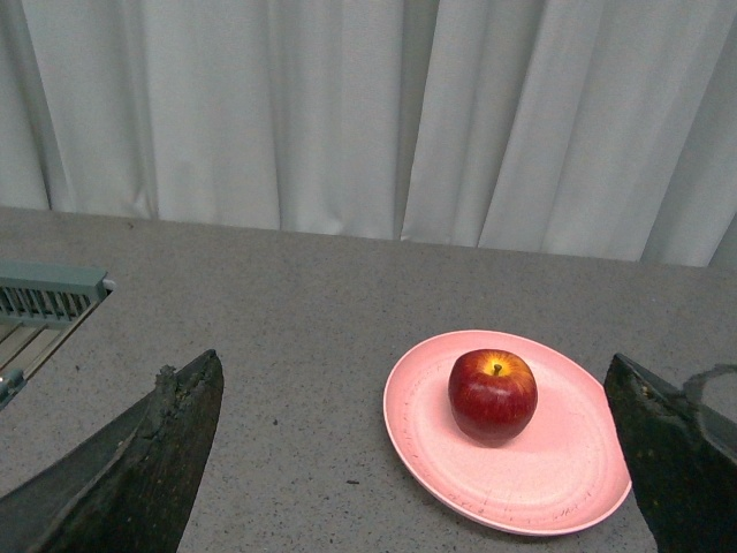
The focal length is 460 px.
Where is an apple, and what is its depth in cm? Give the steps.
Position in the image: (493, 395)
Edges: (492, 349), (492, 440)
Apparent size = 440 - 349 = 91 px
Actual size ≈ 7.9 cm
Depth = focal length × actual size / apparent size = 460 × 7.9 / 91 = 39.9 cm
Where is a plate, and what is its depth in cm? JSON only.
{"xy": [554, 472], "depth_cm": 40.0}
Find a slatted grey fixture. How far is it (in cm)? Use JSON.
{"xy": [46, 301], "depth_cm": 62.2}
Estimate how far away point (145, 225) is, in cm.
74.8
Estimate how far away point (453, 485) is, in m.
0.384
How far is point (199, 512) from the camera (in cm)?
35.5
